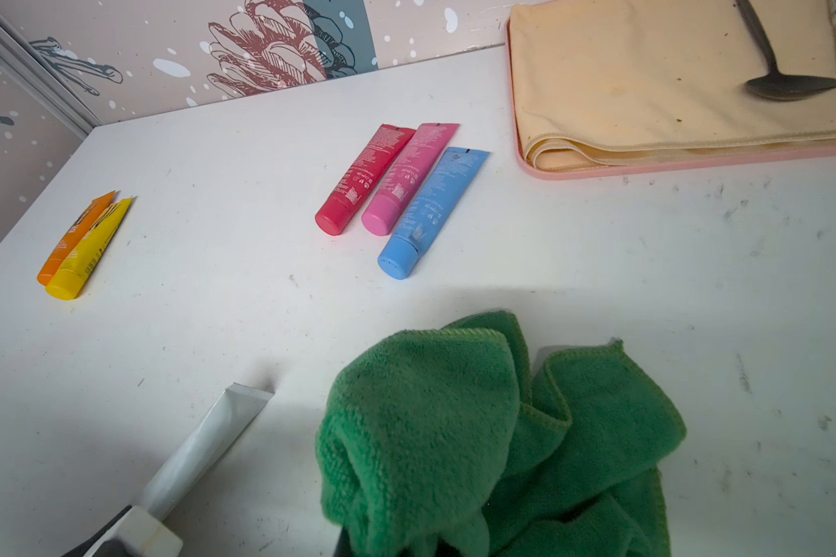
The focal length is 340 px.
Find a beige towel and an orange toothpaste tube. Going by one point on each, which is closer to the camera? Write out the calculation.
Beige towel: pixel (636, 61), depth ≈ 32.4 cm
Orange toothpaste tube: pixel (75, 234), depth ≈ 43.1 cm
Comparison: 32.4 < 43.1
Answer: beige towel
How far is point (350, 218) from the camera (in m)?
0.33
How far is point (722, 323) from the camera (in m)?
0.21
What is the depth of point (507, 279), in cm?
25.9
